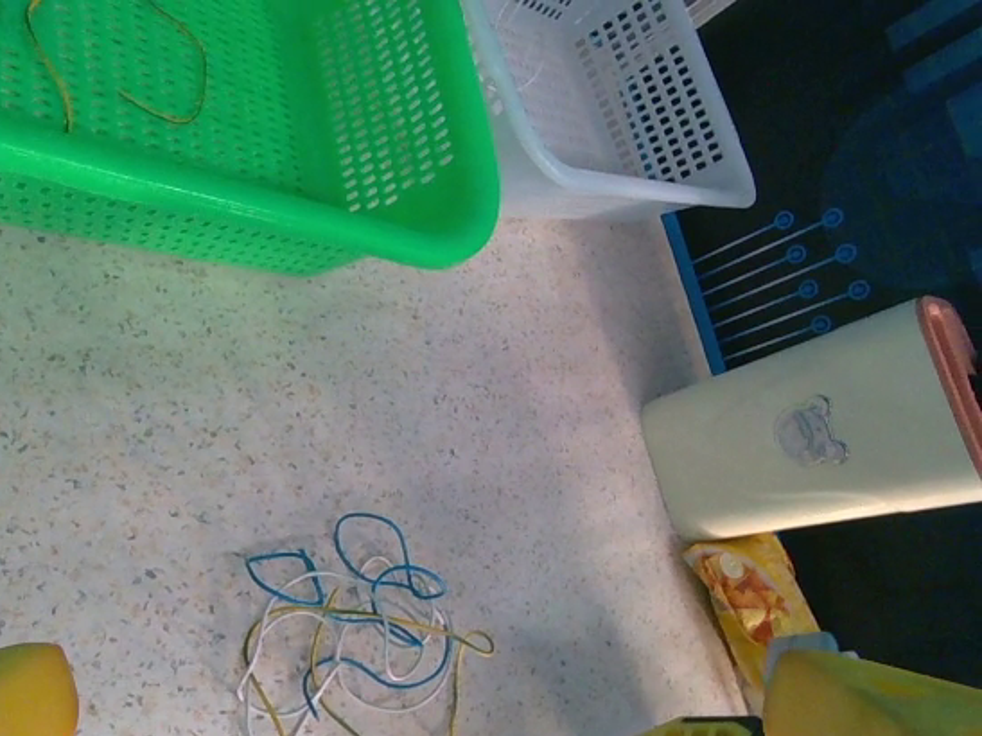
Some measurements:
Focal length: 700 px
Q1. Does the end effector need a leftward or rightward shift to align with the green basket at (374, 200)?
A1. left

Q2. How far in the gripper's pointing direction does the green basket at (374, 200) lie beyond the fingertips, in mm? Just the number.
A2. 320

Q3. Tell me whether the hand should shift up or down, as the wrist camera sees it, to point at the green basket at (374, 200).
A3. up

